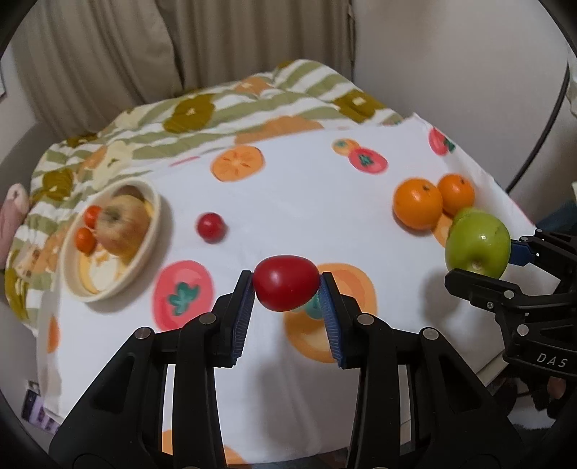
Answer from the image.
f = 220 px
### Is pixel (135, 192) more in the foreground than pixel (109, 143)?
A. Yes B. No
A

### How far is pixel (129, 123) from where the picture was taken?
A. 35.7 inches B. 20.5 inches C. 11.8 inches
A

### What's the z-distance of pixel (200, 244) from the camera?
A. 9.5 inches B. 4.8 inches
A

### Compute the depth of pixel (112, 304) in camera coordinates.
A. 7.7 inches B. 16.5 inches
A

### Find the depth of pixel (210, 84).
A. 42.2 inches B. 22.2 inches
A

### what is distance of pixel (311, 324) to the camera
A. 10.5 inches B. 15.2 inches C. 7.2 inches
C

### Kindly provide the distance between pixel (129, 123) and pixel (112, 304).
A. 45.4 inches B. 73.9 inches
A

